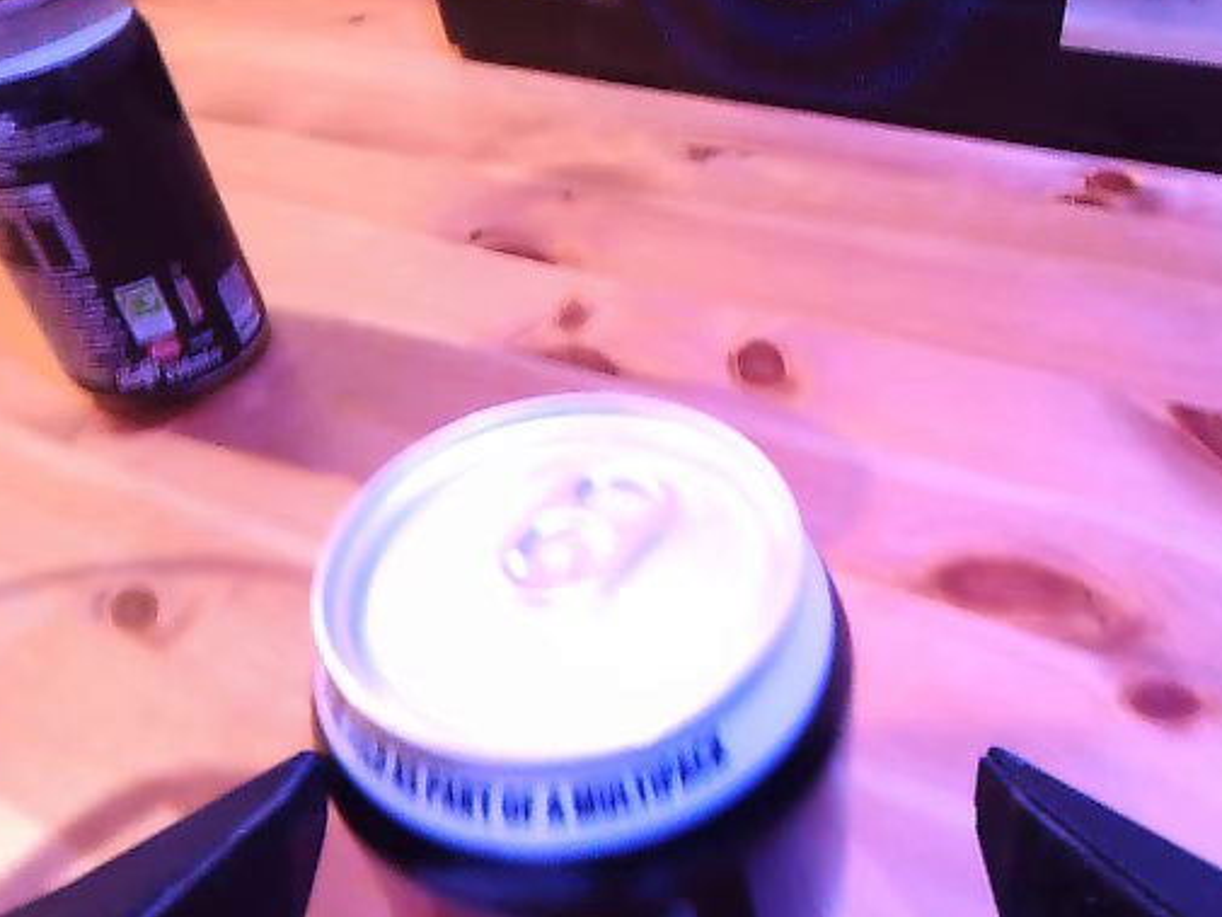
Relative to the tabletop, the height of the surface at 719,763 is 11 cm.
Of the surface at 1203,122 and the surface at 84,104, the surface at 1203,122 is lower.
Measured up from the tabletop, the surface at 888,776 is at 0 cm.
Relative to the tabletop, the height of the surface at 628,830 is 11 cm.
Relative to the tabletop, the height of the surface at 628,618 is 12 cm.
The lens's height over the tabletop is 20 cm.
